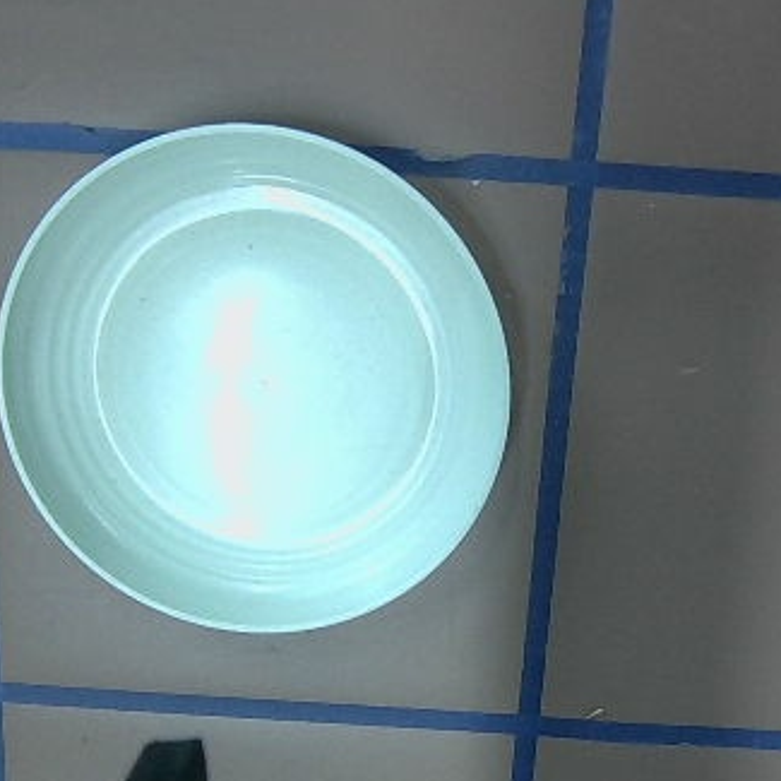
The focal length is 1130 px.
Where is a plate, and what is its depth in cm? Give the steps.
Location: (255, 359)
Edges: (252, 126), (252, 630)
Apparent size = 630 - 126 = 504 px
True size ≈ 19.3 cm
Depth = focal length * true size / apparent size = 1130 * 19.3 / 504 = 43.3 cm
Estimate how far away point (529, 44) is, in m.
0.414
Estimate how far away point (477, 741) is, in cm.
49.8
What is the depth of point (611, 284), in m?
0.439
